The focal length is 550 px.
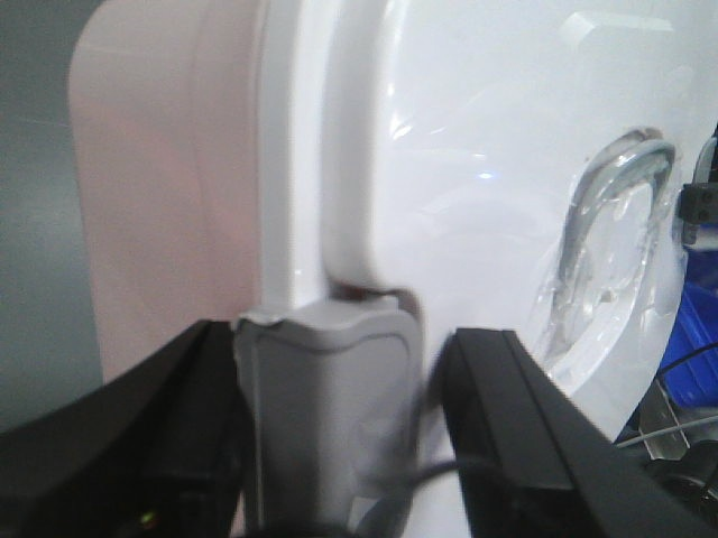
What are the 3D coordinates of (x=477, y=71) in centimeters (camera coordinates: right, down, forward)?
(2.5, -3.3, 10.5)

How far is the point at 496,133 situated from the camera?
0.116 m

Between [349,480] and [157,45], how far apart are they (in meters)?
0.090

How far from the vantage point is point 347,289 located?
0.096 metres

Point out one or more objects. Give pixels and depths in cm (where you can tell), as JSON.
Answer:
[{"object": "glossy lid", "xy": [472, 168], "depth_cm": 11.3}, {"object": "blue crate", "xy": [690, 358]}, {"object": "grey latch", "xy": [324, 380], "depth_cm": 8.5}]

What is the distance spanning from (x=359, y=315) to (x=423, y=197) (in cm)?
2.7

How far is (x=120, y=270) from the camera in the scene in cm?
14.5

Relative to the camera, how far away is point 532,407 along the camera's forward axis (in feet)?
0.281

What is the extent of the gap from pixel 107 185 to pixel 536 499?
0.379 feet

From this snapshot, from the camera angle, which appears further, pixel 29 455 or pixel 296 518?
pixel 296 518

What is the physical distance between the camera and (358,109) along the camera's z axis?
8.7cm

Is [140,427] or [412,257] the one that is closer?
[140,427]

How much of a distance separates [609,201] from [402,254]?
105mm

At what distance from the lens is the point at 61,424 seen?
0.242 feet

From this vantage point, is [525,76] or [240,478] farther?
[525,76]

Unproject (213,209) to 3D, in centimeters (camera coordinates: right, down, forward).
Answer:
(-2.4, -0.7, 10.2)

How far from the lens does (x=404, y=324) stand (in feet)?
0.316

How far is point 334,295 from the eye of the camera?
9.6 centimetres
